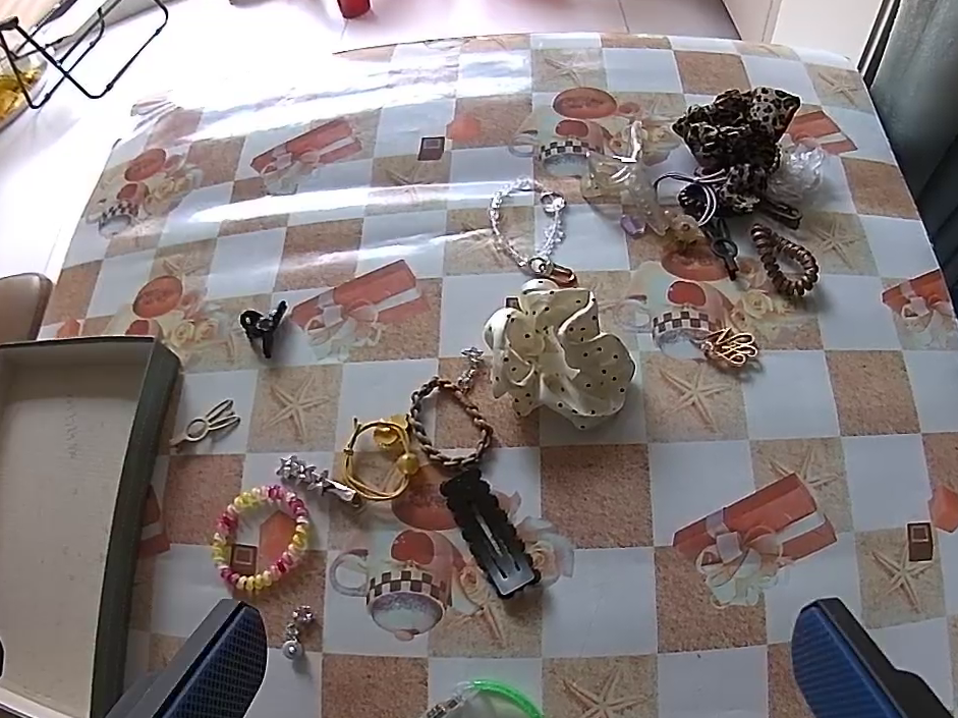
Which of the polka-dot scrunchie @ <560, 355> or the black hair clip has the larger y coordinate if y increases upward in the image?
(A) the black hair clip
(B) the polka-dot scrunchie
B
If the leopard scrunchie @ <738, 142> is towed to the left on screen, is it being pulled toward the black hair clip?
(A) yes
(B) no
A
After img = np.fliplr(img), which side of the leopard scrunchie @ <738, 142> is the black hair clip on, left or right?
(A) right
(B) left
A
